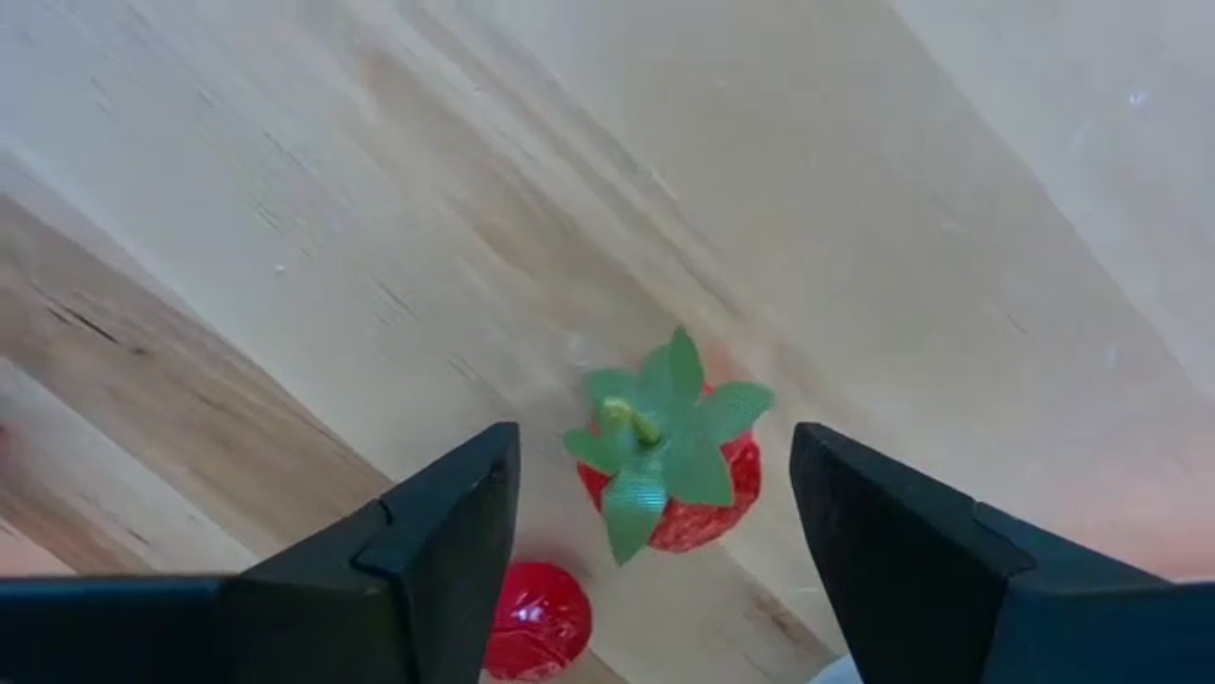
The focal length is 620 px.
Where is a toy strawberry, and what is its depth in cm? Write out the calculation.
Pixel: (665, 449)
Edges: (644, 363), (720, 535)
Size in pixels = √((720 − 644)² + (535 − 363)²) = 188 px
Real size ≈ 3.3 cm
Distance = focal length × real size / size in pixels = 620 × 3.3 / 188 = 10.9 cm
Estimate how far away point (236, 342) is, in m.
0.131
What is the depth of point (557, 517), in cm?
13.8
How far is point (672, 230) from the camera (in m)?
0.114
